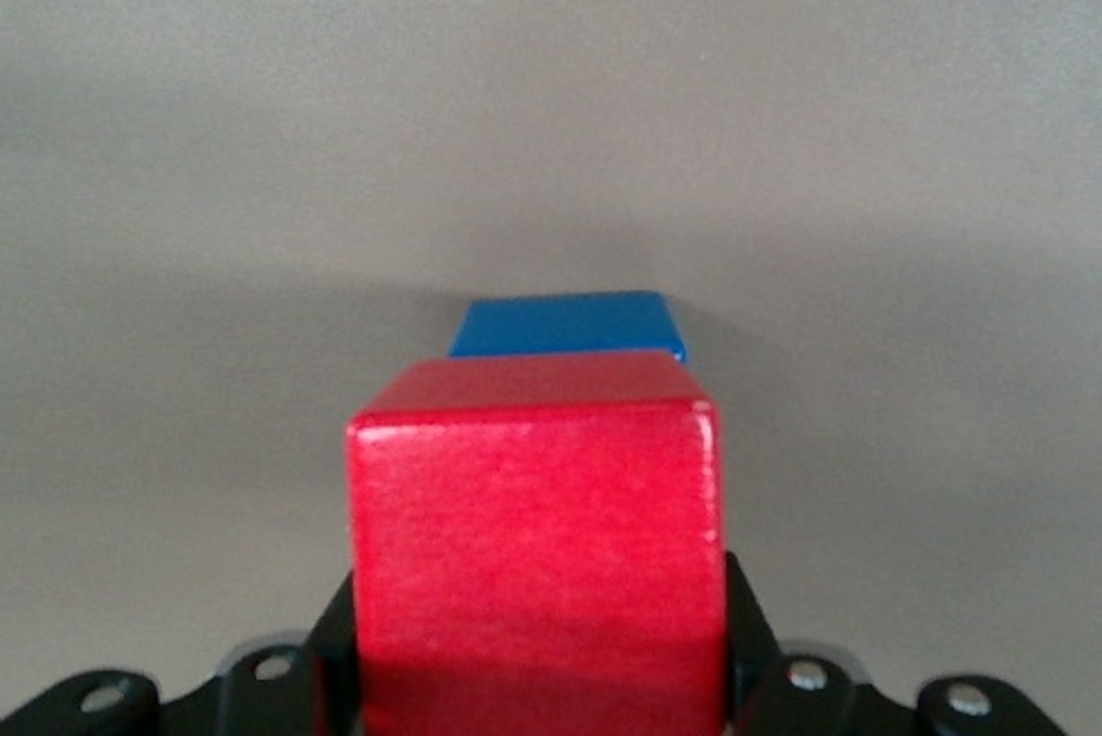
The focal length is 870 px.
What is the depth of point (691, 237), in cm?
22.1
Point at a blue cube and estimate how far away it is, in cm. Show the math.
Position in the image: (570, 325)
Edge pixels: (462, 321), (676, 327)
Size in pixels = √((676 − 462)² + (327 − 321)²) = 214 px
Actual size ≈ 5.0 cm
Depth = focal length × actual size / size in pixels = 870 × 5.0 / 214 = 20.3 cm
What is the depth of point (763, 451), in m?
0.235
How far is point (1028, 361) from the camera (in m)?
0.234
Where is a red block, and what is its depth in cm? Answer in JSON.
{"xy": [534, 557], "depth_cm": 11.7}
